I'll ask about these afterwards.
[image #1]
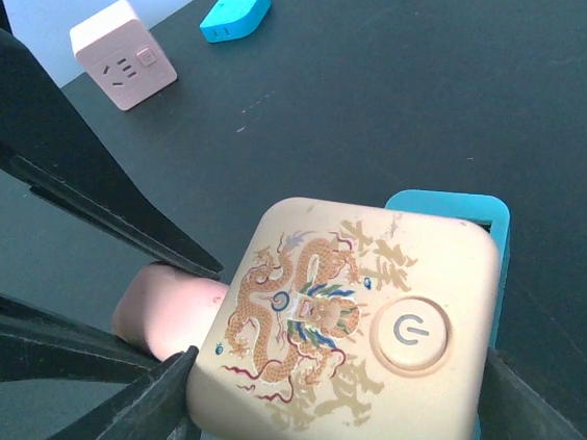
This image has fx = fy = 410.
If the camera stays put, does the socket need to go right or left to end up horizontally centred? Right
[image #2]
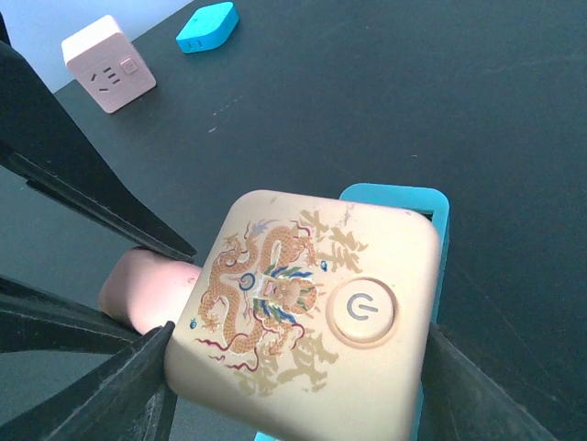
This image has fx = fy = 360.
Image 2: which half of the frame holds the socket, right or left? Left
